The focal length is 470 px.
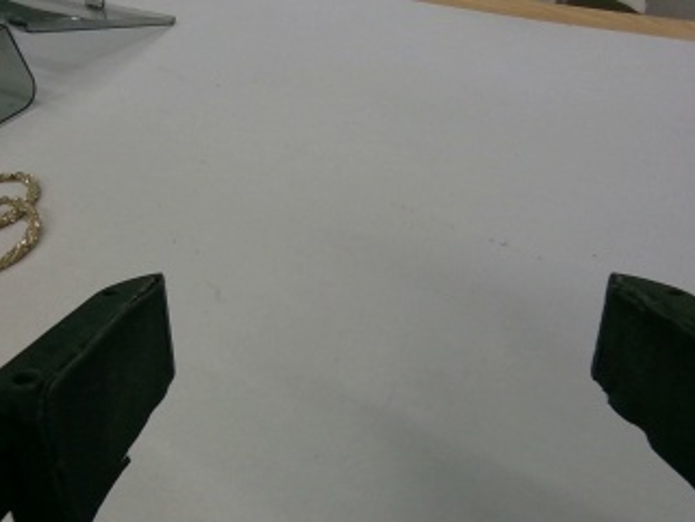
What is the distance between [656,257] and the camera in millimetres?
184

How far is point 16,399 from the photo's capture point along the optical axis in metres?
0.056

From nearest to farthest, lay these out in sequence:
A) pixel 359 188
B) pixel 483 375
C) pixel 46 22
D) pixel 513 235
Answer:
1. pixel 483 375
2. pixel 513 235
3. pixel 359 188
4. pixel 46 22

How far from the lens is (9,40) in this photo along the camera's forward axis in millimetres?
260

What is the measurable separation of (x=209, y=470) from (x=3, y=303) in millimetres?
114

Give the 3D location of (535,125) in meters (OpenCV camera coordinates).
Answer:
(0.099, -0.071, 0.249)

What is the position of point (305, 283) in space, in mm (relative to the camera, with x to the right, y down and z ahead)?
(-16, 9, 183)

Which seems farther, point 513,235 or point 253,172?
point 253,172

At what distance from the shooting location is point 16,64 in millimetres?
268

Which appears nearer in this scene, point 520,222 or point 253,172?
point 520,222

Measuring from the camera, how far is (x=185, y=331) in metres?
0.170

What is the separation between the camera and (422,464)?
136 millimetres

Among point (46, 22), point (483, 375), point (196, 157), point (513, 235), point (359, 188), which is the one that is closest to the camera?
point (483, 375)

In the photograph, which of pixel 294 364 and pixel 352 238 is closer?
pixel 294 364

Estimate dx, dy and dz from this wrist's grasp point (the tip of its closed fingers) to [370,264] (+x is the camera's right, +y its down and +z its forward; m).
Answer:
(0.002, -0.005, 0.076)

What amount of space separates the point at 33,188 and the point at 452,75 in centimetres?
24.0

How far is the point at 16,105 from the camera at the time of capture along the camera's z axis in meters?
0.277

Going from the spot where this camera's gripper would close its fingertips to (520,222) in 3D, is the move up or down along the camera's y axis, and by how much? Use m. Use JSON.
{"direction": "up", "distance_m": 0.022}

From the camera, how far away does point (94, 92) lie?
11.64 inches

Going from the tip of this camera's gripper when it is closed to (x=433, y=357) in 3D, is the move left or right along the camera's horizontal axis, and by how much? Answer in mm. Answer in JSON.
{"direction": "right", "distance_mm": 22}

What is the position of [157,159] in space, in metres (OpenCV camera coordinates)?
(-0.098, -0.052, 0.242)

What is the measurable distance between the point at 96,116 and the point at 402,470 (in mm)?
260

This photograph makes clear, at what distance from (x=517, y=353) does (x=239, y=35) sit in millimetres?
300

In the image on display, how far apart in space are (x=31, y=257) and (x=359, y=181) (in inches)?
5.81

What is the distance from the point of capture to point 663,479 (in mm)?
131

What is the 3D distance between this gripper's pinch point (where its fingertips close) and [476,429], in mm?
62

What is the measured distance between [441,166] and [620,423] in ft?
0.435
